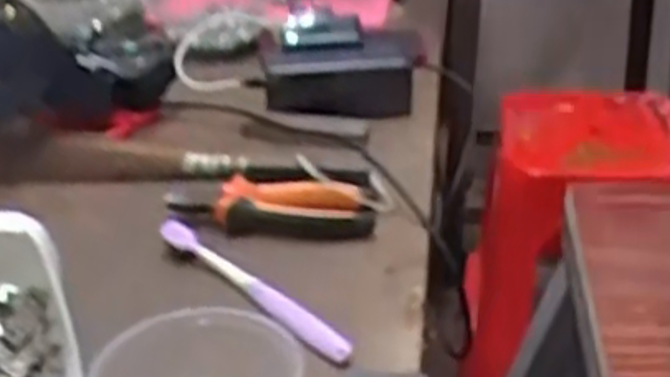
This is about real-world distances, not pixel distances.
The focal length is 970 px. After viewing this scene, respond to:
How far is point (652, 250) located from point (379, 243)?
8.55 inches

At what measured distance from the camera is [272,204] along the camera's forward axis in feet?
2.32

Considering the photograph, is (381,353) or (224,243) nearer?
(381,353)

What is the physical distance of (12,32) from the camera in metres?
0.83

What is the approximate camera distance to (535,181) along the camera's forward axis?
141.8 centimetres

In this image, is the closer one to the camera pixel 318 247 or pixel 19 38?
pixel 318 247

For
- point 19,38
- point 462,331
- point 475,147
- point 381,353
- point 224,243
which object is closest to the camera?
point 381,353

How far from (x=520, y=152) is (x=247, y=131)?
81.5 cm

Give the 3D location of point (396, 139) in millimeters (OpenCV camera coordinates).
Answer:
(53, -42, 842)

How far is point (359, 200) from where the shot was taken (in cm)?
73.2

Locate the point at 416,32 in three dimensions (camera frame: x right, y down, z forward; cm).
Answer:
(10.2, -19.7, 121.8)

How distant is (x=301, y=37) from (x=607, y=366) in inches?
18.56

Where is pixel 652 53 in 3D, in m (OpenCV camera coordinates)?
(0.651, -0.277, 1.959)

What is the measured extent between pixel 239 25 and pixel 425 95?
217 millimetres

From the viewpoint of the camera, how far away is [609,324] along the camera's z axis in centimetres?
66.4

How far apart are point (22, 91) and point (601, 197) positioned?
0.51 metres

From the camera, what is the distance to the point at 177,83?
86.4 cm

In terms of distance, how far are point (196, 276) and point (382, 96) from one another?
0.34 meters

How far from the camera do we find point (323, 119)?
2.700 feet

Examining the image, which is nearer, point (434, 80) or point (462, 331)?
point (462, 331)

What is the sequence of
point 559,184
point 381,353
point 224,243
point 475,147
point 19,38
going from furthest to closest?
1. point 475,147
2. point 559,184
3. point 19,38
4. point 224,243
5. point 381,353

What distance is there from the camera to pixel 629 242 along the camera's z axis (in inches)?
29.40

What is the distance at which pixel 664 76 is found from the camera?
204.4 centimetres
